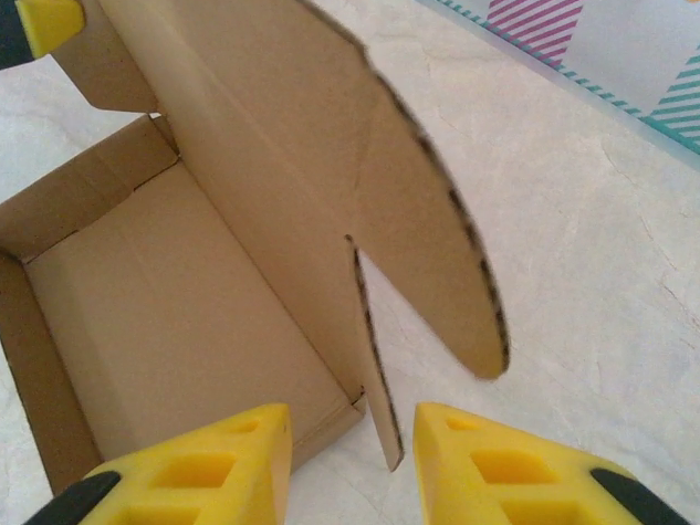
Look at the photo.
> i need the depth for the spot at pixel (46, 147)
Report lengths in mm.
424 mm
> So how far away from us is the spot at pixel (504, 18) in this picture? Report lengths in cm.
40.2 cm
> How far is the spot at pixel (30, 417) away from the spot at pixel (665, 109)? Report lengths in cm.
50.2 cm
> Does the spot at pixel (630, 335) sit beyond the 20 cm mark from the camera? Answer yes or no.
Yes
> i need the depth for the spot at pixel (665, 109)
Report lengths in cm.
34.0 cm
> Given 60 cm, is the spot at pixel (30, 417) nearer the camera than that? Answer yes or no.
Yes
